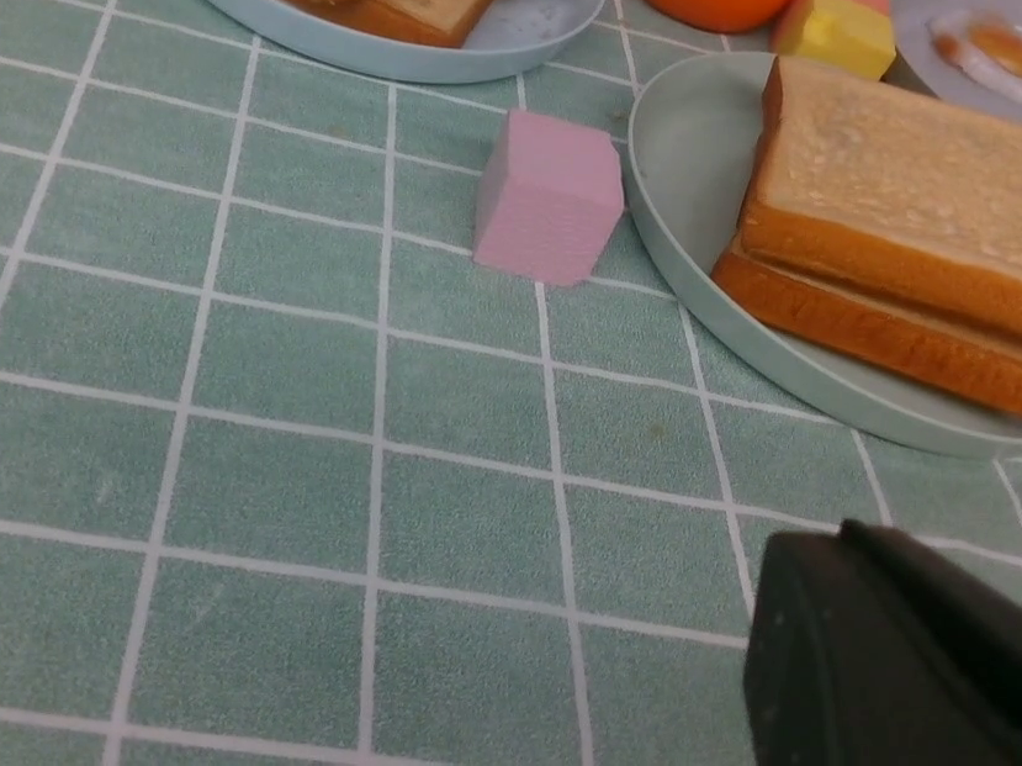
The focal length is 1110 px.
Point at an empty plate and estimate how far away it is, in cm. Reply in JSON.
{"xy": [678, 160], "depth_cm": 39.4}
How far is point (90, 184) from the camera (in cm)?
31.0
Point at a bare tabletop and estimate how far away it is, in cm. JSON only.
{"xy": [101, 371], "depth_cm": 26.7}
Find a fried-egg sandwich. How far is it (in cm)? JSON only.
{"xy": [937, 197], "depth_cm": 33.1}
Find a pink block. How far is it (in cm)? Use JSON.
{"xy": [549, 197], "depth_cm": 31.0}
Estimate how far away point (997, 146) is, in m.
0.360
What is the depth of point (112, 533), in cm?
23.8
